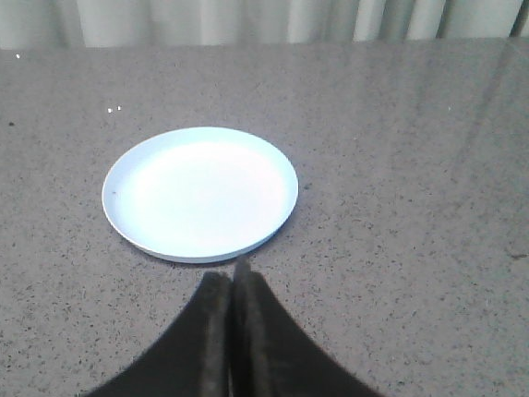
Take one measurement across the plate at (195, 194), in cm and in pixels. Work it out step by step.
Real size ≈ 18.1 cm
Edges: (102, 195), (296, 195)
Size in pixels = 296 - 102 = 194 px
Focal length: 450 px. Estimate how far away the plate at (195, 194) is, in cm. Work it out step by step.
Distance = focal length × real size / size in pixels = 450 × 18.1 / 194 = 42.0 cm
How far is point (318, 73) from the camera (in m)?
0.628
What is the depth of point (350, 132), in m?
0.522
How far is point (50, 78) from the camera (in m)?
0.631
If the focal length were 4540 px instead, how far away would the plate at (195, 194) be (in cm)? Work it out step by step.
Distance = focal length × real size / size in pixels = 4540 × 18.1 / 194 = 423.6 cm
